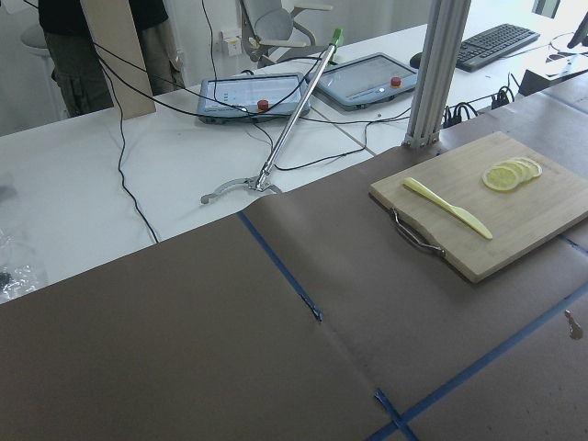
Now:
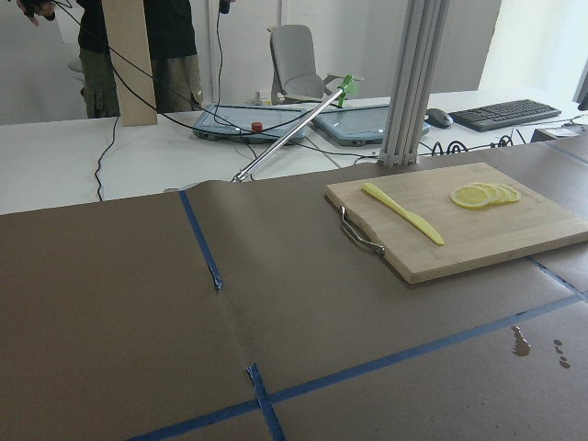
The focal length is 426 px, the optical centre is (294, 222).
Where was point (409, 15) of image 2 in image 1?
[437, 13]
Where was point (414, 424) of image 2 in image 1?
[515, 416]
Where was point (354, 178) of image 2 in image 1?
[391, 171]
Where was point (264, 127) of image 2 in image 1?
[269, 104]
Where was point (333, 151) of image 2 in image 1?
[341, 119]
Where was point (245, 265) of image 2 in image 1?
[331, 290]
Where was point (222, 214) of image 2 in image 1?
[288, 235]
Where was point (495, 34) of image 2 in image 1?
out of view
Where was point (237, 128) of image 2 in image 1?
[243, 108]
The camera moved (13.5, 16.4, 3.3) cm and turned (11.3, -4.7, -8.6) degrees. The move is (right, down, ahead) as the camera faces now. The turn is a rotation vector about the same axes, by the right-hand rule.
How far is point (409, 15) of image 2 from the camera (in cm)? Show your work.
Match in image 1: (437, 13)
Lens distortion: small
Without the rotation = (437, 13) rotated by (-11.3, 4.7, 8.6) degrees = (489, 129)
Shift in y = 129 - 15 = 114 px
Pixels from centre = 129 - 222 = -93 px
Depth = (focal length × move down - pixels from centre × move ahead) / shift = (426 × 16.4 - (-93) × 3.3) / 114 = (6986.4 - (-306.9)) / 114 = 7293.3 / 114 = 64.0 cm
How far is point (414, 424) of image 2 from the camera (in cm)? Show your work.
Match in image 1: (515, 416)
Lens distortion: small
Without the rotation = (515, 416) rotated by (-11.3, 4.7, 8.6) degrees = (550, 584)
Shift in y = 584 - 424 = 160 px
Pixels from centre = 584 - 222 = 362 px
Depth = (focal length × move down - pixels from centre × move ahead) / shift = (426 × 16.4 - 362 × 3.3) / 160 = (6986.4 - 1194.6) / 160 = 5791.8 / 160 = 36.2 cm
